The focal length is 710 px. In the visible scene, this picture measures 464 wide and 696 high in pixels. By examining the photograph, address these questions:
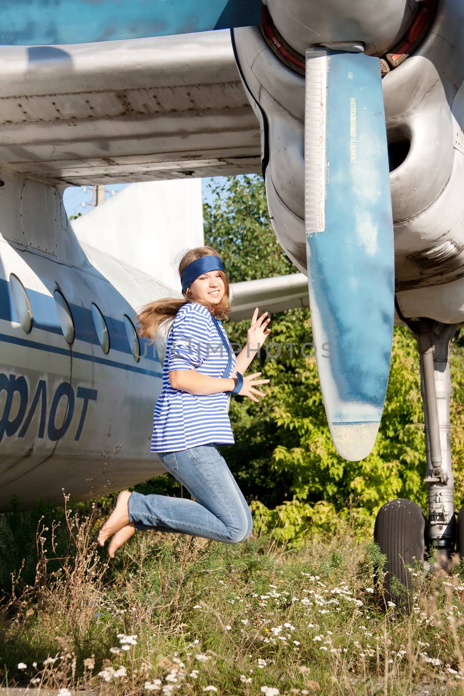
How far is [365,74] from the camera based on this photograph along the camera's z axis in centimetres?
370

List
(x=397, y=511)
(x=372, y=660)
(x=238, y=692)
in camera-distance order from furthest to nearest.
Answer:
(x=397, y=511) → (x=372, y=660) → (x=238, y=692)

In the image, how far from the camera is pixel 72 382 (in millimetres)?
6207

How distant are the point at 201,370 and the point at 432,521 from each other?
2.70m

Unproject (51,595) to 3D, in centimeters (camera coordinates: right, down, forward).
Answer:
(-103, 142, 407)

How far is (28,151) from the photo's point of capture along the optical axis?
5.69m

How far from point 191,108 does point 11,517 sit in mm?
3421

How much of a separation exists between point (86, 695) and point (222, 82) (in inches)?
144

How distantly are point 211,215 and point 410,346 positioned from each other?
943 cm

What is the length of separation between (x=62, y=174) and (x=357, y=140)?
3.56m

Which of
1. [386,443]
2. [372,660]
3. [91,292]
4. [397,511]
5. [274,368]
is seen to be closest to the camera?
[372,660]

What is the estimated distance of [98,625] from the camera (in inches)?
146

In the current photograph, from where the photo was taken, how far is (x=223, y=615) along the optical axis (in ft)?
13.0

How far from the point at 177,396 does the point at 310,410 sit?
31.9 ft

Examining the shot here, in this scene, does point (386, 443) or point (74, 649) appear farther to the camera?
point (386, 443)

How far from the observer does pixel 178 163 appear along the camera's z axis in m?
6.07

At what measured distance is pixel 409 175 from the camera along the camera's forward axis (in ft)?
13.0

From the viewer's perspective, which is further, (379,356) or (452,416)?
(452,416)

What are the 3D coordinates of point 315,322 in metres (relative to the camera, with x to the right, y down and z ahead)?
(0.40, -0.12, 3.45)

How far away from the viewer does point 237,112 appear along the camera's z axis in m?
5.06

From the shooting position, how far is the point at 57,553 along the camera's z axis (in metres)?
5.19

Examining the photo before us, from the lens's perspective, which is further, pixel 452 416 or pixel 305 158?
pixel 452 416

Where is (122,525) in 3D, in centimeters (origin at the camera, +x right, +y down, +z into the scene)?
(-51, 82, 330)
